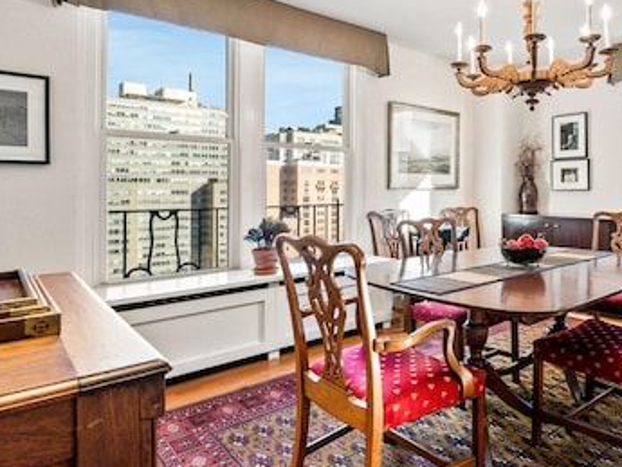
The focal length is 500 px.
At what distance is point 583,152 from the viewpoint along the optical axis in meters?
4.45

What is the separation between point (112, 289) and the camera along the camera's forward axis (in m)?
3.28

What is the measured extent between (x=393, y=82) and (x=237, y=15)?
1.62 metres

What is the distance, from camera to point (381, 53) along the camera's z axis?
4.15 metres

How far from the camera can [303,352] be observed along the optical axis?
6.50ft

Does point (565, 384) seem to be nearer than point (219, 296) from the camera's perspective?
Yes

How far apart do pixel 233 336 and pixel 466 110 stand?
3344 mm

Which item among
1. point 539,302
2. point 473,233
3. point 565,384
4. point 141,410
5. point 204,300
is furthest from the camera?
point 473,233

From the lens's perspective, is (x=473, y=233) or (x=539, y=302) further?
(x=473, y=233)

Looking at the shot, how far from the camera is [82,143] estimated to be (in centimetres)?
322

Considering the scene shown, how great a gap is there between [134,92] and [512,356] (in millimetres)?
2874

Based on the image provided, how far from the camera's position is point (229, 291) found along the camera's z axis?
3395mm

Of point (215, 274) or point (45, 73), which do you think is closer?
point (45, 73)

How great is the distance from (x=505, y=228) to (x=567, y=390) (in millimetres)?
2373

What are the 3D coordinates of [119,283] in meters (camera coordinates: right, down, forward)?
(-1.12, 0.30, 3.42)

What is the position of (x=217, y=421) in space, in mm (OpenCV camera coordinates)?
(-432, 934, 2730)

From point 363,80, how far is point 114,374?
375 centimetres

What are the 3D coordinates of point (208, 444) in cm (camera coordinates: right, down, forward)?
(-43, 96, 250)

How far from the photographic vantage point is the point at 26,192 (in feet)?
10.1

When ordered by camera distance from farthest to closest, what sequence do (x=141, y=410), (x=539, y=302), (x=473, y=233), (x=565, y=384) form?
1. (x=473, y=233)
2. (x=565, y=384)
3. (x=539, y=302)
4. (x=141, y=410)

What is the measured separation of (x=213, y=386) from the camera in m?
3.19

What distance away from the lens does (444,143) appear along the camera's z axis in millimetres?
4911

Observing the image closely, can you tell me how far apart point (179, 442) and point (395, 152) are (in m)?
2.95
